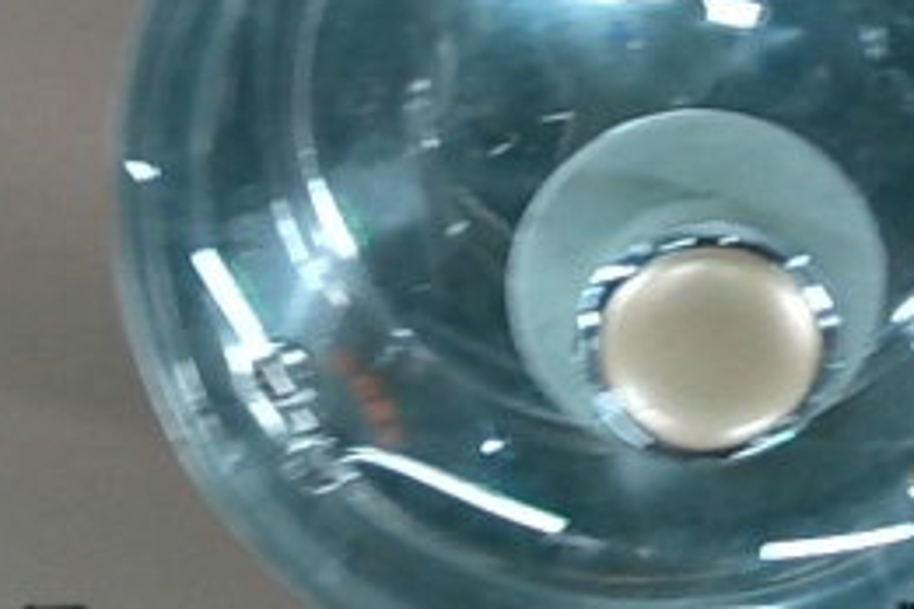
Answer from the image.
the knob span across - 3.7cm
